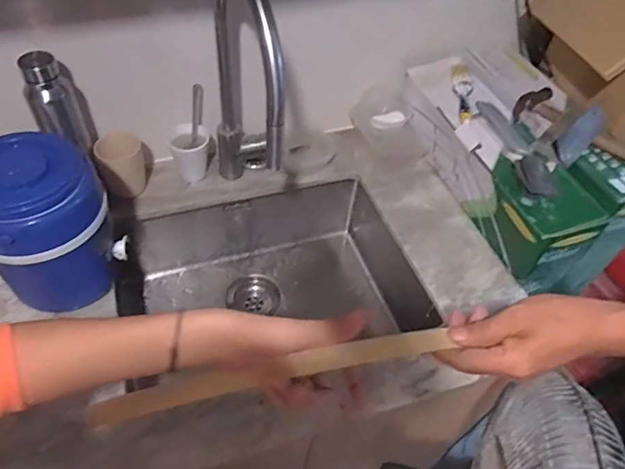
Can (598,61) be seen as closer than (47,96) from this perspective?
No

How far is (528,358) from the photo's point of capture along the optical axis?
40.0 cm

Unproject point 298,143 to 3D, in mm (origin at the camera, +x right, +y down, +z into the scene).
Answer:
(-28, -181, 948)

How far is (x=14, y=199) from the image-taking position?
56.5 cm

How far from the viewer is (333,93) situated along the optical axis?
0.978m

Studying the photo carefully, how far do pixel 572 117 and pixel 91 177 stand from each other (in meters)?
0.750

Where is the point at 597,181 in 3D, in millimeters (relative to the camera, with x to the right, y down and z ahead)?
(446, -83, 774)

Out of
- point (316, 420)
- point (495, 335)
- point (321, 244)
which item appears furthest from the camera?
point (321, 244)

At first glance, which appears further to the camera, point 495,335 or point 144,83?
point 144,83

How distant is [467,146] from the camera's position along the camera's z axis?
2.728 ft

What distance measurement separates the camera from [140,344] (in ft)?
1.284

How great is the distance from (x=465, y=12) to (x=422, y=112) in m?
0.205

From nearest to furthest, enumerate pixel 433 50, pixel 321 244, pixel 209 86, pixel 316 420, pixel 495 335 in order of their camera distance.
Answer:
pixel 495 335 < pixel 316 420 < pixel 209 86 < pixel 433 50 < pixel 321 244

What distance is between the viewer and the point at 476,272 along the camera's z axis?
83.7 centimetres

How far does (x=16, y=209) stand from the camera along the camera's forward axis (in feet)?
1.844

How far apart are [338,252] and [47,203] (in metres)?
0.663

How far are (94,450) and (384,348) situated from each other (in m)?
0.424

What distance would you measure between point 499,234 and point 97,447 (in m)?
0.703

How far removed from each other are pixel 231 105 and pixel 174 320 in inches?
20.58

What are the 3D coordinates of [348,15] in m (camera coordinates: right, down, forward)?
(0.064, -0.398, 0.872)

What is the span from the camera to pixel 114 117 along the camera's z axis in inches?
34.19

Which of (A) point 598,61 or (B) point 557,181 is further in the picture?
(A) point 598,61

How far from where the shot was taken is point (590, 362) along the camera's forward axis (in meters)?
1.524
